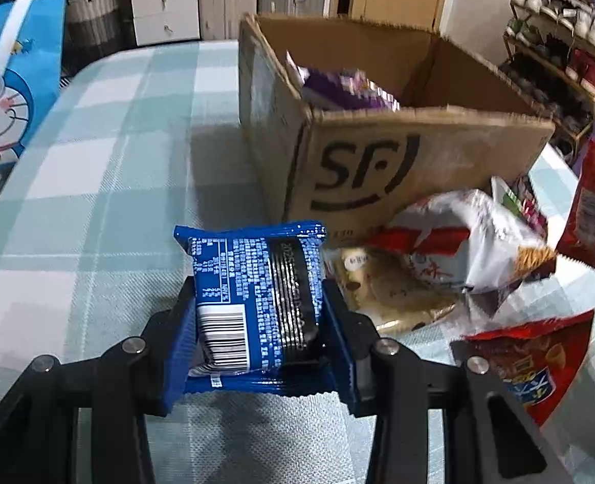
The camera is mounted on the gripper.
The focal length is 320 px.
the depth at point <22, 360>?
0.165 metres
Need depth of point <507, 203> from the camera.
0.237 metres
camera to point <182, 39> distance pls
1.739 metres
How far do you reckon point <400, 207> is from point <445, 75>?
0.228 metres
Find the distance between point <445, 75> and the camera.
0.327 metres
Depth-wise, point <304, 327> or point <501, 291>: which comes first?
point <304, 327>
